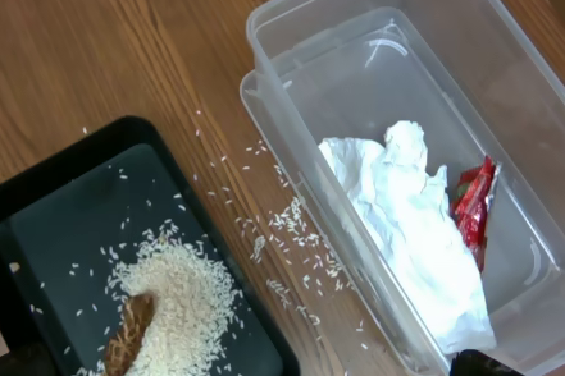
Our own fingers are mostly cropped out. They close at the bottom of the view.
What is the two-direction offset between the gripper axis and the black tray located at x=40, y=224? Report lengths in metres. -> Shift 0.194 metres left and 0.097 metres down.
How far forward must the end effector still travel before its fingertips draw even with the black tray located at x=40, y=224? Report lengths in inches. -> About 10.5 inches, forward only.
